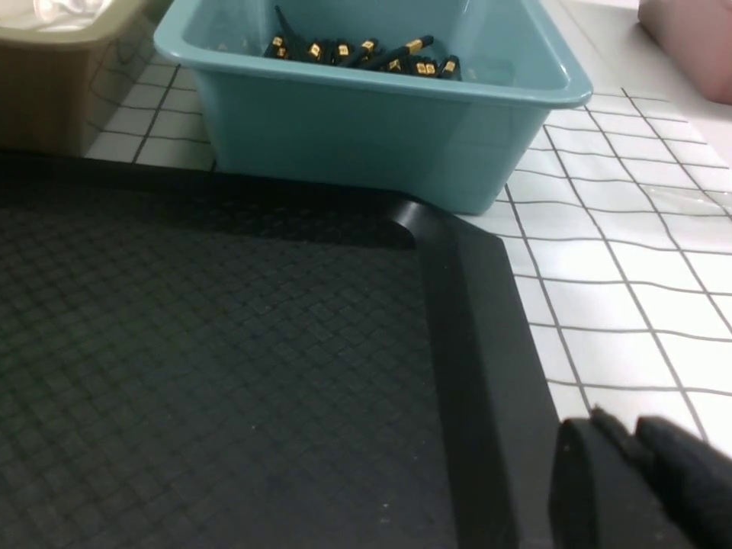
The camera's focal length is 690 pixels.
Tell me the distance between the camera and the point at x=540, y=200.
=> about 45 cm
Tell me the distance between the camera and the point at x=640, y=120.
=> about 58 cm
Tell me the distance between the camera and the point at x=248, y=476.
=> about 25 cm
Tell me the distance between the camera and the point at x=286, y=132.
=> about 38 cm
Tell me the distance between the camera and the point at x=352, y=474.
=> about 26 cm
